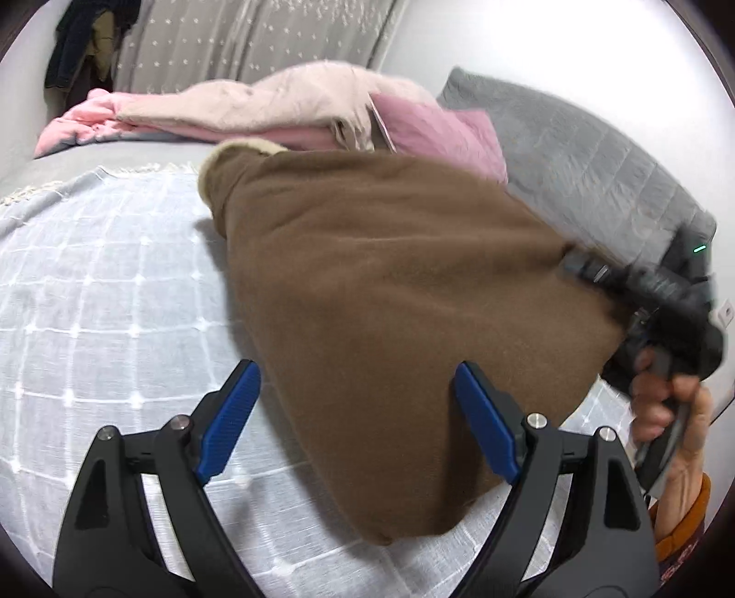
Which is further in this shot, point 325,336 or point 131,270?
point 131,270

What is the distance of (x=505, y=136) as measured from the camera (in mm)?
1033

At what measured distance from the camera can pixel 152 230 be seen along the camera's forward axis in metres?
0.27

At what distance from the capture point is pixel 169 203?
32.1 cm

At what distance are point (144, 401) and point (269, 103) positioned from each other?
28.27 inches

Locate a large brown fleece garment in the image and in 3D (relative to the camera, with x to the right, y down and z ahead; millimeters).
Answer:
(391, 294), at (15, -1, 131)

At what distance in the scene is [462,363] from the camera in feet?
0.34

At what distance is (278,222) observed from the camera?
0.578ft

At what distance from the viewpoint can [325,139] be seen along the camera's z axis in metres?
0.66

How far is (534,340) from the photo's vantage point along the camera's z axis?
0.403 feet

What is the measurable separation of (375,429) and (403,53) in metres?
2.17

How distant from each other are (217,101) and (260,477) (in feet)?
2.59

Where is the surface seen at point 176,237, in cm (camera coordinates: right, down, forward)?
(-21.6, -6.9, 28.0)

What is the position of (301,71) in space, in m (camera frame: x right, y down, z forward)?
(-0.166, -0.647, 0.615)

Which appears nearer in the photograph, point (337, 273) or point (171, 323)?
point (337, 273)

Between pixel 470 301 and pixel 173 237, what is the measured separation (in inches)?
12.55

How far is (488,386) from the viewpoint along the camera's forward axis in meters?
0.09

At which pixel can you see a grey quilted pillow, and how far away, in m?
[573, 152], 0.808 m

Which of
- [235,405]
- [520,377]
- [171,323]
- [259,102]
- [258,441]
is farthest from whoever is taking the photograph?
[259,102]
